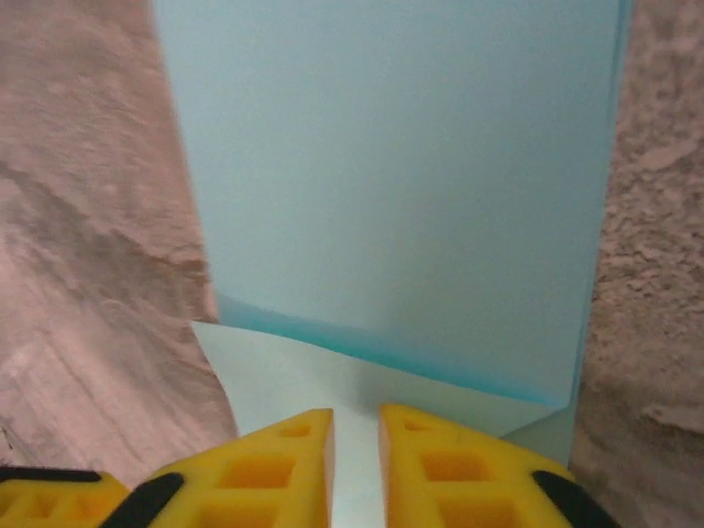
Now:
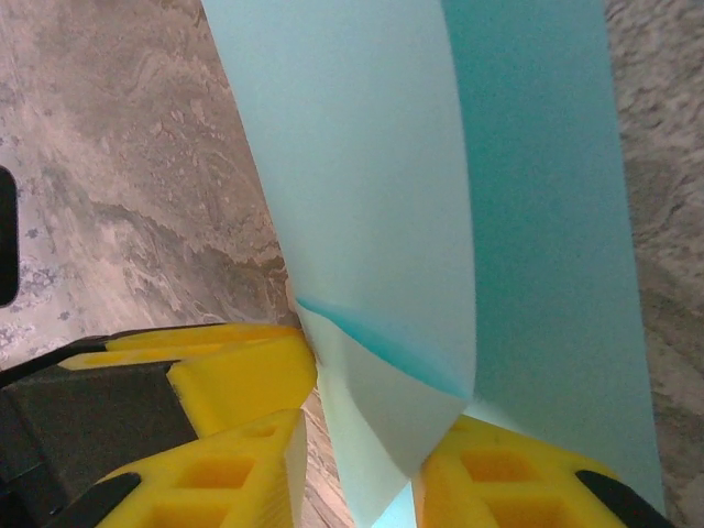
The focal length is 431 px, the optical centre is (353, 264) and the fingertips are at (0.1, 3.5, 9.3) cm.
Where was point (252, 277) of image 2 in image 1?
[166, 274]
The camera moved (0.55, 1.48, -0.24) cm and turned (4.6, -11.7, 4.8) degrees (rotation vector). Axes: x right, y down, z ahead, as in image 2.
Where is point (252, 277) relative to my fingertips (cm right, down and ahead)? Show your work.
Same point in image 1: (166, 274)
Lens distortion: small
Corrected for the turn = (166, 274) rotated by (-4.6, 11.7, -4.8) degrees = (265, 318)
Parallax in y = 318 - 277 = 41 px
Pixels from centre = 318 - 264 = 54 px
Depth = (focal length × move down - pixels from centre × move ahead) / parallax = (431 × 1.48 - 54 × (-0.24)) / 41 = (637.88 - (-12.96)) / 41 = 650.84 / 41 = 15.9 cm
Right of the camera = (x - centre x) × depth / focal length = (252 - 353) × 15.9 / 431 = -3.7 cm
Down from the camera = (y - centre y) × depth / focal length = (277 - 264) × 15.9 / 431 = 0.5 cm
From the fingertips = (right, down, depth) - fingertips = (-3.7, 0.5, 15.9) - (0.1, 3.5, 9.3) = (-3.8, -3.0, 6.6) cm
Between the fingers? no
